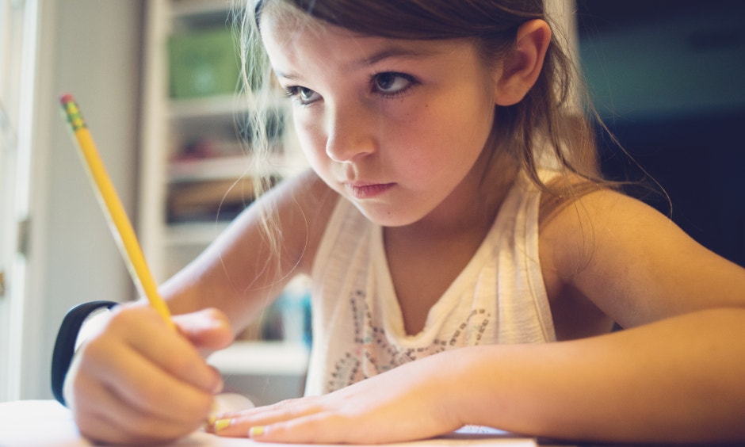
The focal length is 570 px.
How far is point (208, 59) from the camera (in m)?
1.740
